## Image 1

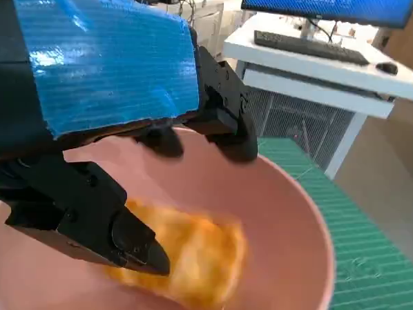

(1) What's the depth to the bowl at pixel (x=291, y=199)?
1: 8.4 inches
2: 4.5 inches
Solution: 1
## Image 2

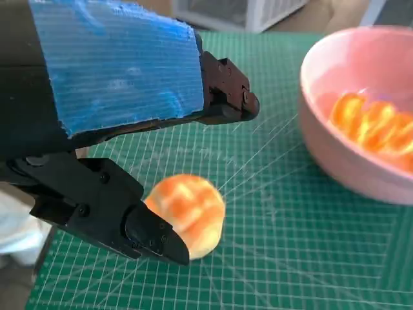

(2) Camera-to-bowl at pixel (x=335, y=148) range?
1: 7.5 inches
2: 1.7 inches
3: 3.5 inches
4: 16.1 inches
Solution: 1
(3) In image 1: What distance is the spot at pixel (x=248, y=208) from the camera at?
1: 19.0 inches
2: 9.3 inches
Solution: 2
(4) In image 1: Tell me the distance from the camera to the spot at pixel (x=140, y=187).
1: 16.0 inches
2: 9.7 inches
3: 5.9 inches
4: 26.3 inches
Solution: 2
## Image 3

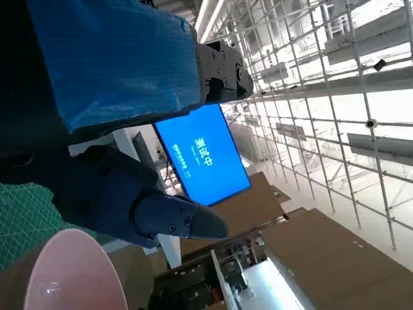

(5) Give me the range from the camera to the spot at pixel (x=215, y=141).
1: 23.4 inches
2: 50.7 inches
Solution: 2
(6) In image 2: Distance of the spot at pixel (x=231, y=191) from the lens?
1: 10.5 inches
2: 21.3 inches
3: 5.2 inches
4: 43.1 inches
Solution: 1
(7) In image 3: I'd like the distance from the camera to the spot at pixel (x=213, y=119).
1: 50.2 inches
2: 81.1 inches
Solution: 1
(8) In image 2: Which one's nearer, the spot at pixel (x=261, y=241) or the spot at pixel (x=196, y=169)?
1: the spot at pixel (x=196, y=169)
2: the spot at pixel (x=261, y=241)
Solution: 2
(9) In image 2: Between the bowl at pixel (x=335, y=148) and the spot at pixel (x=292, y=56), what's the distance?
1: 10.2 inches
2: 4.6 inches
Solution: 1
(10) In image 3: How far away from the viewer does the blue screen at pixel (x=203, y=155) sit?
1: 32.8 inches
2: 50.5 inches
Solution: 2
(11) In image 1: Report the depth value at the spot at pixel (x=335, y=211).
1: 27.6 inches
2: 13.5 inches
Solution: 2
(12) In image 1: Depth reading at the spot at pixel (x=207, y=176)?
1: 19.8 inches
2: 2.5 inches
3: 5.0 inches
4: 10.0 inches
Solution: 4
